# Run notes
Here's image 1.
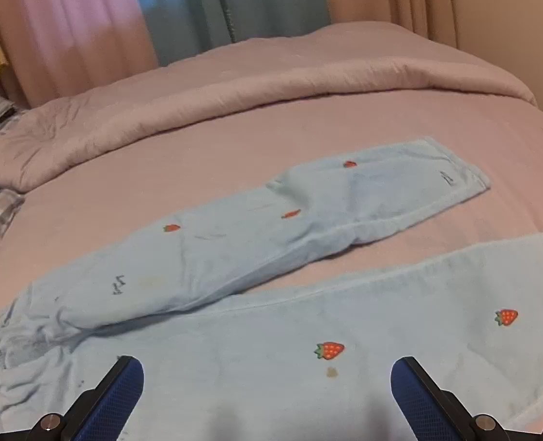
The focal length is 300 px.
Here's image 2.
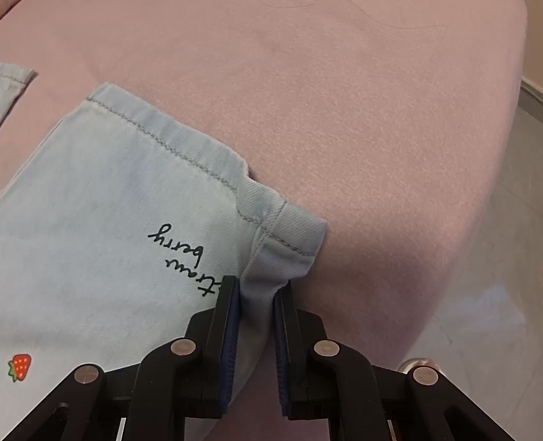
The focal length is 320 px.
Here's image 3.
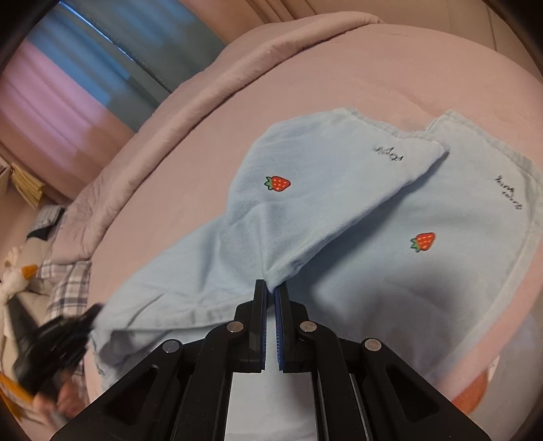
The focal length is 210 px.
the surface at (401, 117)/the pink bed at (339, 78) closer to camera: the surface at (401, 117)
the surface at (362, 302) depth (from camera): 13 cm
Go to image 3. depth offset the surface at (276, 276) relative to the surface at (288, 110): -17 cm
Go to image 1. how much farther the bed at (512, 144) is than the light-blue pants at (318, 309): 15 cm
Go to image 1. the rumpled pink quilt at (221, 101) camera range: 62 cm
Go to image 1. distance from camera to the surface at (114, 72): 121 cm
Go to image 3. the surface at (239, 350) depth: 7 cm
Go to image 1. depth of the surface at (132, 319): 24 cm
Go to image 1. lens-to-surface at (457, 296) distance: 21 cm
